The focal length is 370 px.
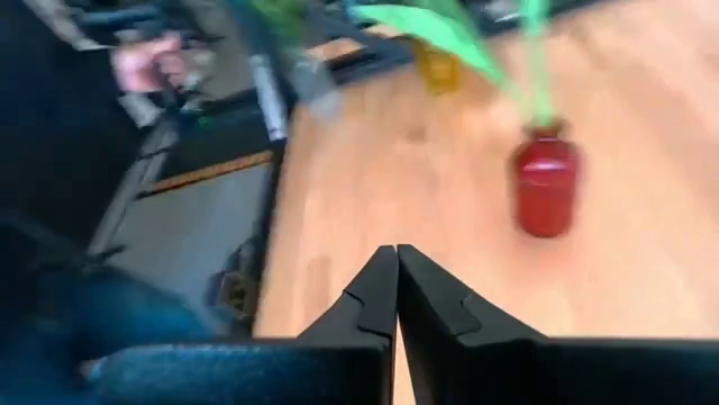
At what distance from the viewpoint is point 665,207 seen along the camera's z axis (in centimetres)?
35.1

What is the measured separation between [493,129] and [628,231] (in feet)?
0.673

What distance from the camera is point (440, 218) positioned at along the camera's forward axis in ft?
1.432

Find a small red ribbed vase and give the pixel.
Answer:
(544, 185)

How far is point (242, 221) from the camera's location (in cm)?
56.7

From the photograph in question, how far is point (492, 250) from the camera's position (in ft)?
1.276

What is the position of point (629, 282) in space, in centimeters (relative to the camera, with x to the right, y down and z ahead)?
(24.2, 7.5, 32.2)

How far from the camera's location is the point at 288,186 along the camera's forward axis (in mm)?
577

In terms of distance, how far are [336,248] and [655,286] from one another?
32.4cm

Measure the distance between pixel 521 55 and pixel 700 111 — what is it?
0.244m

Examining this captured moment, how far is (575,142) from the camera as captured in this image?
43.5cm

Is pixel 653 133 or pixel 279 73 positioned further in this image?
pixel 279 73

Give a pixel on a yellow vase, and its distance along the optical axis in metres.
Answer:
(436, 68), 0.538 metres

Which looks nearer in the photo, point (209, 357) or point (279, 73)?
point (209, 357)

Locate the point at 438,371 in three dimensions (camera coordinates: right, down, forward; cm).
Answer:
(1.4, 3.1, 6.5)

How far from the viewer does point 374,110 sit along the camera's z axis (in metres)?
0.618

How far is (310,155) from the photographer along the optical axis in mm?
606

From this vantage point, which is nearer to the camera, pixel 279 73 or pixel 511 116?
pixel 511 116

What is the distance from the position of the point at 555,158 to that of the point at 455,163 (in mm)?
184
